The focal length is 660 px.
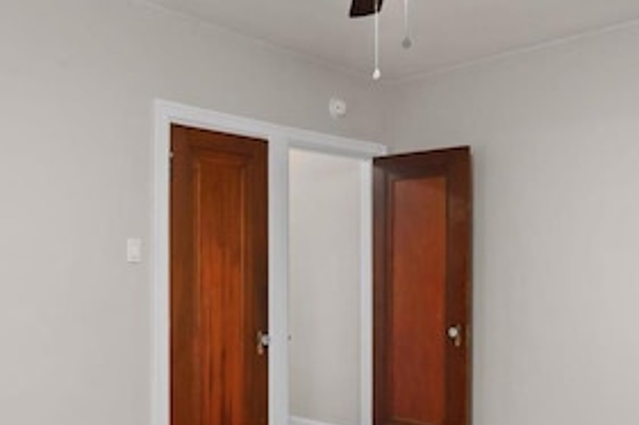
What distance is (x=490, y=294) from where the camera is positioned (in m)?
4.29

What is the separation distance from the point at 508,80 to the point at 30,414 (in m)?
3.33

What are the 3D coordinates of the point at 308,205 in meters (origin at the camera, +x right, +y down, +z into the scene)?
(-0.07, -0.04, 5.61)

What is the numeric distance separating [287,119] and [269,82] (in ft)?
0.81

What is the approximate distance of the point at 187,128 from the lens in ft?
12.4

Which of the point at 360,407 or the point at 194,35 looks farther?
the point at 360,407

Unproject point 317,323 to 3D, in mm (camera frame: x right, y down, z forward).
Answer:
(1, 944, 5498)

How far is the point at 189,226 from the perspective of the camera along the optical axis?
3.74 metres

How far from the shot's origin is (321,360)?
5438mm

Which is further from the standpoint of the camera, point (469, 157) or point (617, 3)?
point (469, 157)

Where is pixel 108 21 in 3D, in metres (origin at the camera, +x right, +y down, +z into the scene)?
(-1.03, -0.94, 3.51)

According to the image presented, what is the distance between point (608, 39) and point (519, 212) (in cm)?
114

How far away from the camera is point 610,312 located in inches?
145

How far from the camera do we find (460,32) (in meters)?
3.92

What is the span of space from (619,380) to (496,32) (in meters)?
2.15

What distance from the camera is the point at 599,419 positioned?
366 cm

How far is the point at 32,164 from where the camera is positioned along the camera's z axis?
3214 mm

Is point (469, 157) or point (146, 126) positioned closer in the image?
point (146, 126)

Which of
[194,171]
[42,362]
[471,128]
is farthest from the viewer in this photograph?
[471,128]

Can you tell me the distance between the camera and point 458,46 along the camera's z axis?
417 centimetres

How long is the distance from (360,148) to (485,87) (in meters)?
0.96

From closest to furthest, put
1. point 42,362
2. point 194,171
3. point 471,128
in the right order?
point 42,362 → point 194,171 → point 471,128

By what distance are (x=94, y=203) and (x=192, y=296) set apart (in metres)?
0.72
